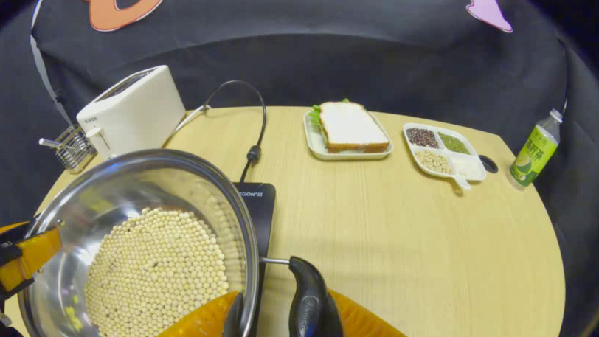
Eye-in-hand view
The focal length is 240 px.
Q1. From the camera, how far is the surface at [324, 108]? Roughly is fine.
A1. approximately 46cm

Q2. Please report the distance between the lens and the surface at [285, 113]. Roughly is fine.
A2. approximately 53cm

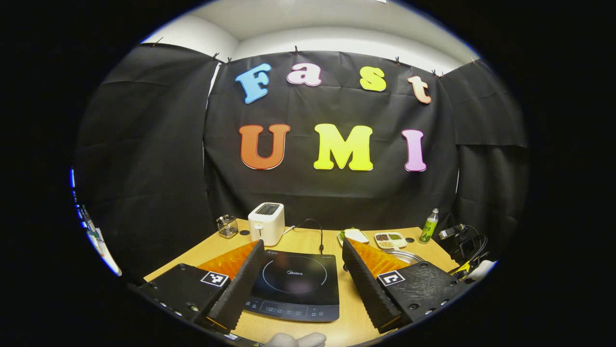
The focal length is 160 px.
Q3. From the camera, how far is the surface at [215, 88]? Roughly is fine.
A3. approximately 77cm

Q4. Please report the distance between the lens and the surface at [390, 148]. Roughly is fine.
A4. approximately 77cm

